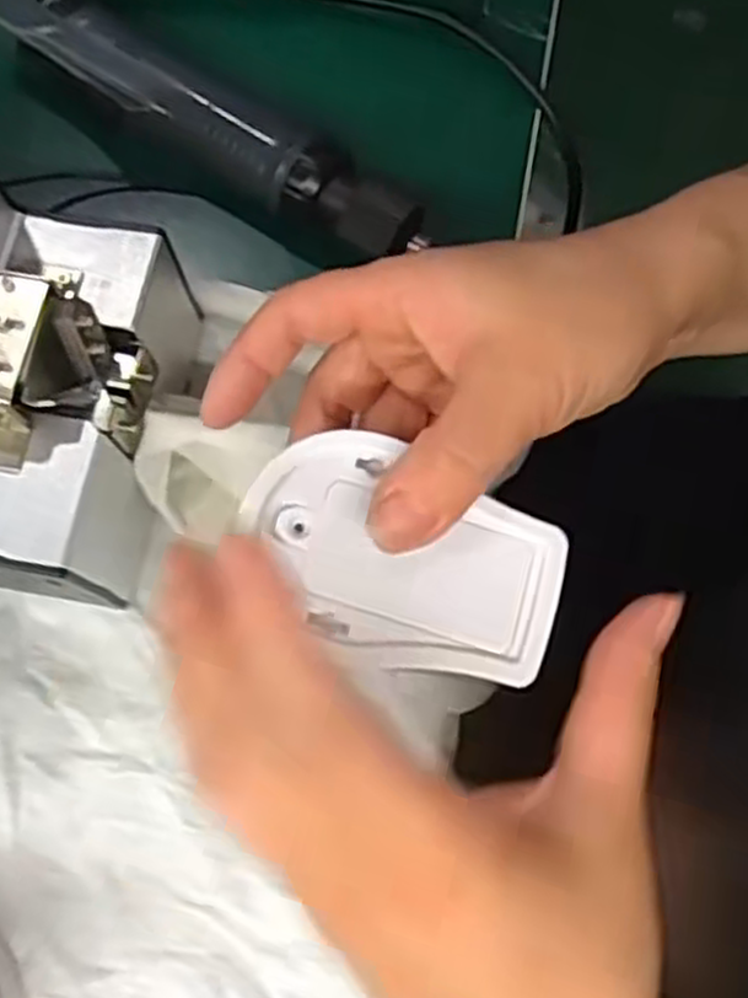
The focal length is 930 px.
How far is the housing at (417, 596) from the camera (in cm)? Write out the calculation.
Edges: (252, 482), (549, 645)
Real span ≈ 9.2 cm
Span in the image = √((549 - 252)² + (645 - 482)²) = 339 px
Distance from the camera = focal length × real span / span in the image = 930 × 9.2 / 339 = 25.2 cm
